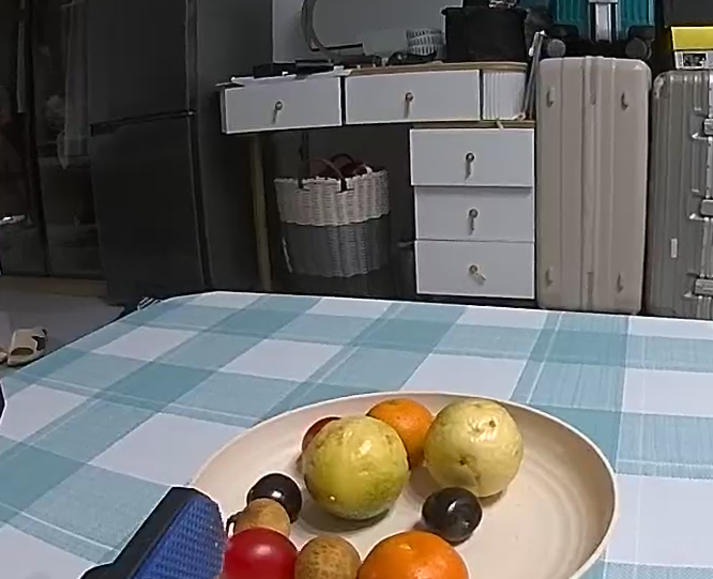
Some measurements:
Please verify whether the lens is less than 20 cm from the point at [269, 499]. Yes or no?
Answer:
no
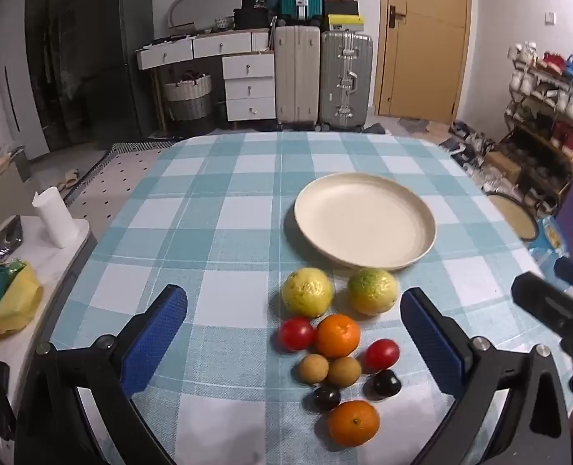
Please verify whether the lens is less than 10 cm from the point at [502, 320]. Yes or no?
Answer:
no
